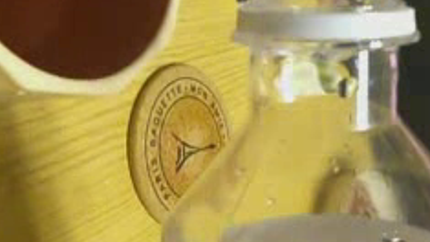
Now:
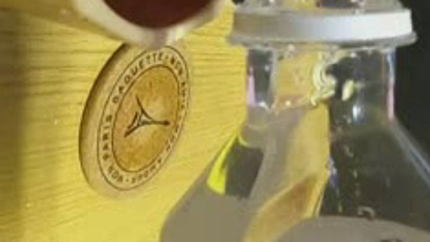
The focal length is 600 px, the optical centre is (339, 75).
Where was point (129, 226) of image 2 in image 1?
out of view
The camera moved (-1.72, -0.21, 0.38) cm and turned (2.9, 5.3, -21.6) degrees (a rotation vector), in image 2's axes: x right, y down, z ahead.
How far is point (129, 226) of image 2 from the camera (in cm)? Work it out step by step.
Same point in image 1: out of view, so can't triangulate
Depth by eye ≈ 27.3 cm
